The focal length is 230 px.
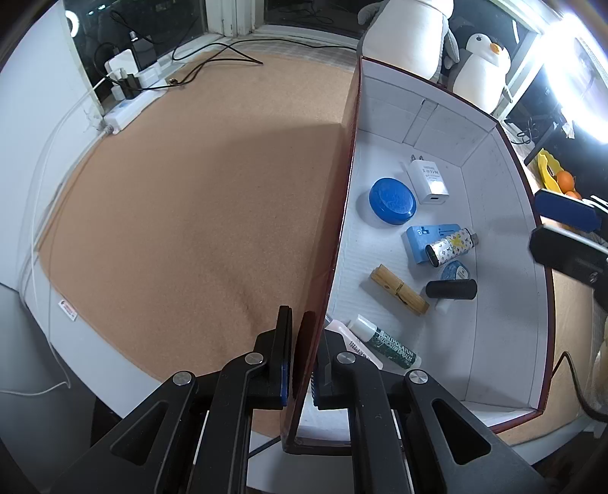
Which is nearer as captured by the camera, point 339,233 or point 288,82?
point 339,233

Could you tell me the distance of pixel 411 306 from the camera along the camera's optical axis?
0.18 metres

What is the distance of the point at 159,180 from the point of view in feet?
0.71

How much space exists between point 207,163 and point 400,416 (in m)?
0.26

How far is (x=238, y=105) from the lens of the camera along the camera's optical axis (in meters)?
0.27

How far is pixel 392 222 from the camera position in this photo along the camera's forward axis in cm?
21.2

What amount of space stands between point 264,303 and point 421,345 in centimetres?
14.4

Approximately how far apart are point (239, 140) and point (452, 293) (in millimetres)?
268

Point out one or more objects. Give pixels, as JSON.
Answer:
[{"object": "box wall", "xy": [334, 228]}]

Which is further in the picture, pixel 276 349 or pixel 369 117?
pixel 369 117

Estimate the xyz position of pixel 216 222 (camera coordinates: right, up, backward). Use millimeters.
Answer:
(-76, 28, -203)

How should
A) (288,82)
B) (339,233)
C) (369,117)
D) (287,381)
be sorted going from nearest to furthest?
(287,381) → (339,233) → (369,117) → (288,82)

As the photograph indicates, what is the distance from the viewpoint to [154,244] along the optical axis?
19.1cm

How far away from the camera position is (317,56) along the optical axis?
361mm

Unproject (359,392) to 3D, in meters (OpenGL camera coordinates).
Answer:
(0.018, -0.043, -0.061)

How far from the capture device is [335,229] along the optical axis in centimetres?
9.9

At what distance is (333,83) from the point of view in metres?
0.31

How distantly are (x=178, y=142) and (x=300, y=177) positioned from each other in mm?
162
